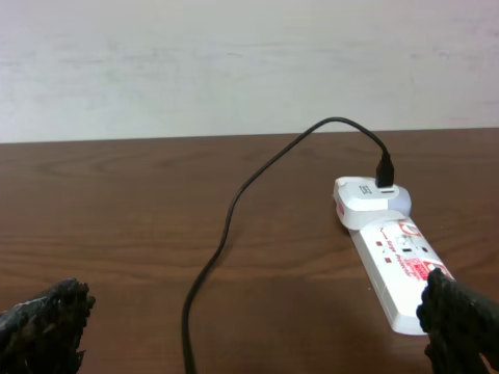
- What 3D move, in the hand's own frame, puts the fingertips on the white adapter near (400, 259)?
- Right: 13.8 cm, down: 11.5 cm, forward: 17.7 cm.
